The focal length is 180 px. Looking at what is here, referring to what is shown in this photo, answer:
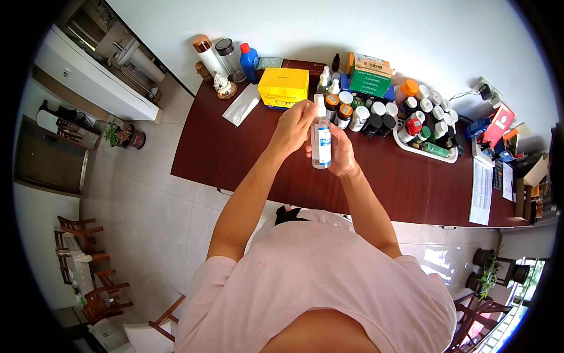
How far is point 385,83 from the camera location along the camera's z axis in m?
0.41

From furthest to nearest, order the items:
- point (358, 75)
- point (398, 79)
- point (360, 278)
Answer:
point (398, 79)
point (358, 75)
point (360, 278)

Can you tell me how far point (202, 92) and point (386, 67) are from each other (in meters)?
0.72

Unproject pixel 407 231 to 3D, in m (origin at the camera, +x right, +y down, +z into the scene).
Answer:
(1.021, 0.533, 1.234)

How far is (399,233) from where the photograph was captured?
1.23 meters

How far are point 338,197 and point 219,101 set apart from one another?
56.9 cm

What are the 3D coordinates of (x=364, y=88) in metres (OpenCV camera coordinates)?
(0.228, -0.240, 0.470)

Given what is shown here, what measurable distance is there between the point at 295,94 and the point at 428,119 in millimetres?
478

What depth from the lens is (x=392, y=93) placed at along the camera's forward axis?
1.595 feet

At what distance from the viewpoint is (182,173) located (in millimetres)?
606

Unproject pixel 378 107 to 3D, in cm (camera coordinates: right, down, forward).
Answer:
(28.4, -19.3, 49.8)

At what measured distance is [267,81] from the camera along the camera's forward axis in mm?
501

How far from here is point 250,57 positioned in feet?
1.79

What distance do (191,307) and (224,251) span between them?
0.12 metres

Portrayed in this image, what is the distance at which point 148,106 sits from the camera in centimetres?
139.8

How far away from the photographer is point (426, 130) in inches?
18.02

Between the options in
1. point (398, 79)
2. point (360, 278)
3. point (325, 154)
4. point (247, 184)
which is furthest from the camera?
point (398, 79)

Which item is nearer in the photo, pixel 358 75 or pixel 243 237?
pixel 243 237

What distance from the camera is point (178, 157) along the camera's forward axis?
2.045ft

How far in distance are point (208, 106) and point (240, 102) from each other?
5.55 inches

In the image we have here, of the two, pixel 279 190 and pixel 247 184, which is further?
pixel 279 190

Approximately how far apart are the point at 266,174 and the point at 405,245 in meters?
1.50
